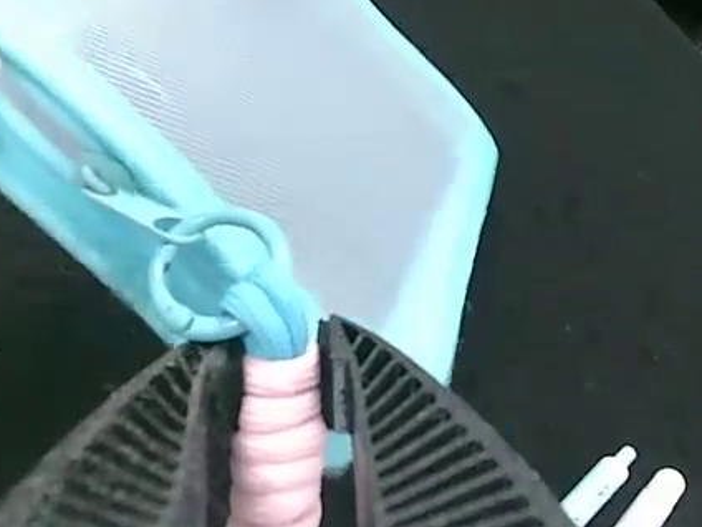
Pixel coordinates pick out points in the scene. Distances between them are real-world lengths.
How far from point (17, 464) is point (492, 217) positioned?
0.193 m

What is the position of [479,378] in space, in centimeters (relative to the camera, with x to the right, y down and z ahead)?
(4.7, 4.2, 28.0)

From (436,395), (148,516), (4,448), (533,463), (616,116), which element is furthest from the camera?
(616,116)

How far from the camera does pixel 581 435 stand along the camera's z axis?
0.942ft

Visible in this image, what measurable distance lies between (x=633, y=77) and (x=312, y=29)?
0.177 metres

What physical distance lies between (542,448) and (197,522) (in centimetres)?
20.5

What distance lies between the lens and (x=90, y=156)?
0.437 feet

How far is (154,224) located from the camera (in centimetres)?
12.9

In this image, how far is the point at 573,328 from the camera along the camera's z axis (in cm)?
30.2

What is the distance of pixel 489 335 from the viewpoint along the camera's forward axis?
287 millimetres

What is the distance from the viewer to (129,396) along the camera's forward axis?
0.105 meters

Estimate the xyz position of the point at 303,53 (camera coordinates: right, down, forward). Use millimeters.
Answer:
(-17, -76, 267)

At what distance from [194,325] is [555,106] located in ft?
0.867

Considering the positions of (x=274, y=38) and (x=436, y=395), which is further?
(x=274, y=38)

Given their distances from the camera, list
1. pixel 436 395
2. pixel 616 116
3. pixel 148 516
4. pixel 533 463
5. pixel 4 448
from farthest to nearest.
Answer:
pixel 616 116 → pixel 533 463 → pixel 4 448 → pixel 436 395 → pixel 148 516

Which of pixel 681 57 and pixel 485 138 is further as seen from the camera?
pixel 681 57

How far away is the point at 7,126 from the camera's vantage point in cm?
13.5

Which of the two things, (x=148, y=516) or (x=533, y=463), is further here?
(x=533, y=463)

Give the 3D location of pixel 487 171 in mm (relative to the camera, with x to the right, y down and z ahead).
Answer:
(56, -38, 309)

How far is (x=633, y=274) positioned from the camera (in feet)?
1.061

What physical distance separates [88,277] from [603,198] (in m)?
0.218

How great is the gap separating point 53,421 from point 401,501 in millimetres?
164

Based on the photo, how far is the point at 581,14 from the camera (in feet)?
1.214
